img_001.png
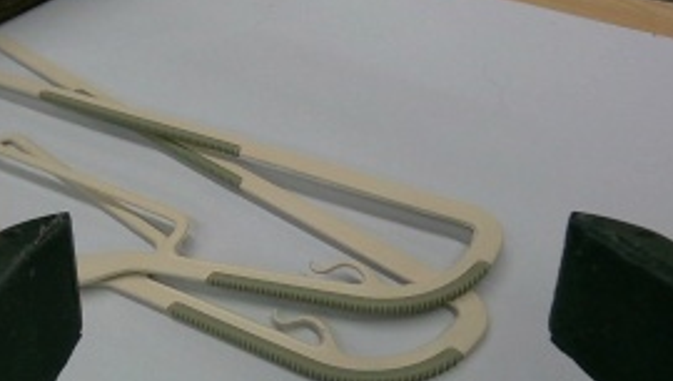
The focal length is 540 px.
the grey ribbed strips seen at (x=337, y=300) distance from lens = 23.0 cm
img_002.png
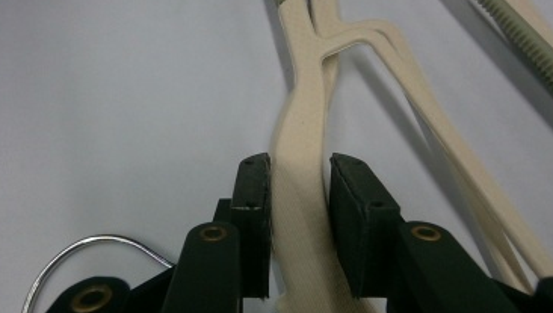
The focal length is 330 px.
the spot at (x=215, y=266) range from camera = 5.6 cm
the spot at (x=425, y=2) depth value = 14.8 cm
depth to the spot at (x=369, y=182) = 8.0 cm
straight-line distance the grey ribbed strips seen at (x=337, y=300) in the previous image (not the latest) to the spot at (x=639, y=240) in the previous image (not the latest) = 15.4 cm
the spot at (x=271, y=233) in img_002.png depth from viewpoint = 8.9 cm
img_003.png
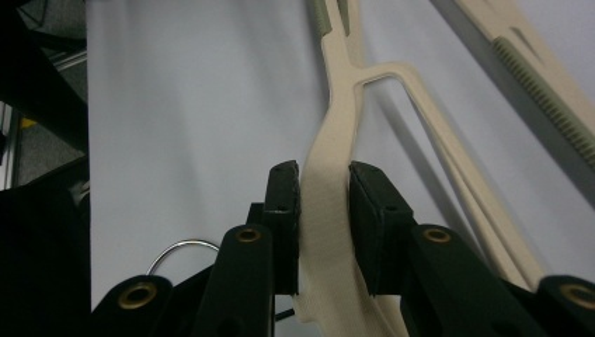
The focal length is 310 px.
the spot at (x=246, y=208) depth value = 14.3 cm
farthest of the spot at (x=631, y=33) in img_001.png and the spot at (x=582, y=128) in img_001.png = The spot at (x=631, y=33) in img_001.png
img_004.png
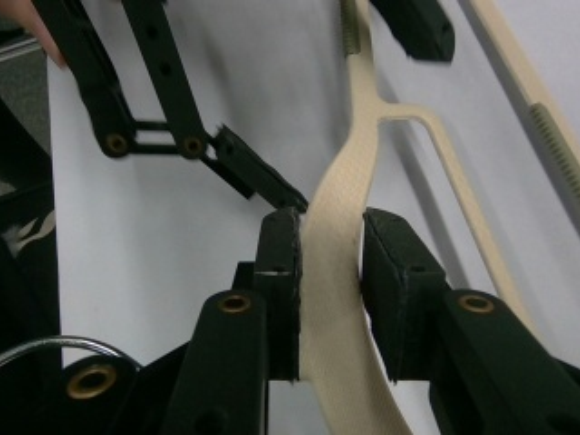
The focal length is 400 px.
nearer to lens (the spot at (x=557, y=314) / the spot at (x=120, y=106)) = The spot at (x=120, y=106)
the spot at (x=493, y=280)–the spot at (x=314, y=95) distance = 10.9 cm
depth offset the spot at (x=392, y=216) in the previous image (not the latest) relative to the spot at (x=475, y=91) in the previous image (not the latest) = -7.6 cm
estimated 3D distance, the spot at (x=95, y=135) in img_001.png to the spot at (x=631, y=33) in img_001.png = 35.3 cm
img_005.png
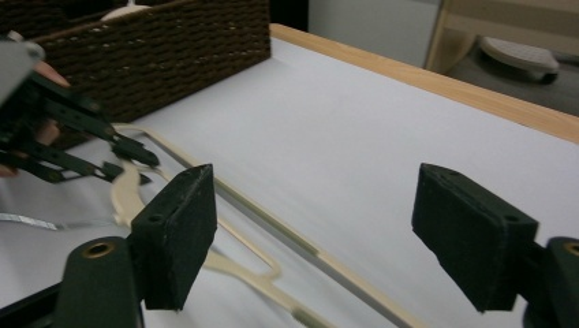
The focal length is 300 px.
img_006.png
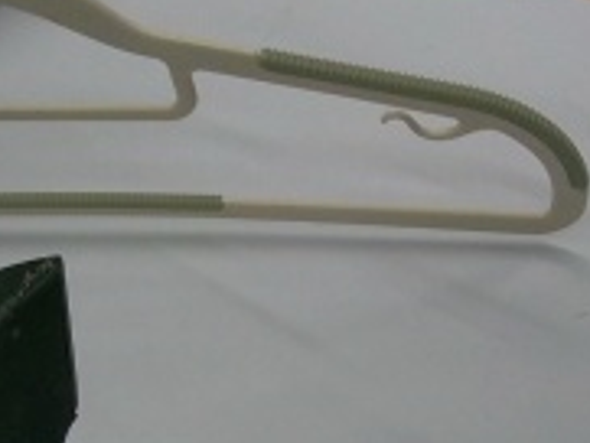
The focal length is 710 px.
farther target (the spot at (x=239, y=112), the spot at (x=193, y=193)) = The spot at (x=239, y=112)
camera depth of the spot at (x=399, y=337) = 24.5 cm
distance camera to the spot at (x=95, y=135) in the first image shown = 31.3 cm
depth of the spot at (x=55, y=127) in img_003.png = 37.9 cm
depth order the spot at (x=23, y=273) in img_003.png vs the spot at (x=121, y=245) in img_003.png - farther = The spot at (x=23, y=273) in img_003.png
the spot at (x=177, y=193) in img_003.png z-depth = 15.2 cm
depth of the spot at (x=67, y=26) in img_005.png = 51.9 cm
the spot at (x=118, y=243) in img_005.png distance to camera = 6.6 cm
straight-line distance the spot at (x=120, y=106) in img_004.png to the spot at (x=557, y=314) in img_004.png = 16.0 cm
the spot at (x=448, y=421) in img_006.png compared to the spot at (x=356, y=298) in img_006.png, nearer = The spot at (x=448, y=421) in img_006.png
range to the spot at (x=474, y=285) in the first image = 24.1 cm
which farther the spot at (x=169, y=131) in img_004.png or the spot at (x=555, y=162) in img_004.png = The spot at (x=555, y=162) in img_004.png
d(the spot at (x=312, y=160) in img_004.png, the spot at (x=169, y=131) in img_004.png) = 6.5 cm
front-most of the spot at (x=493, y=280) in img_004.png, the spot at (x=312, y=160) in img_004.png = The spot at (x=493, y=280) in img_004.png
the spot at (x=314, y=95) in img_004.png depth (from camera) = 18.2 cm
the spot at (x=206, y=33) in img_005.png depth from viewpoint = 40.9 cm
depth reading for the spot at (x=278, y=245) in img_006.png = 28.3 cm
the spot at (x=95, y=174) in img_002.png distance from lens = 11.9 cm
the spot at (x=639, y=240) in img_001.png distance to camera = 8.8 cm
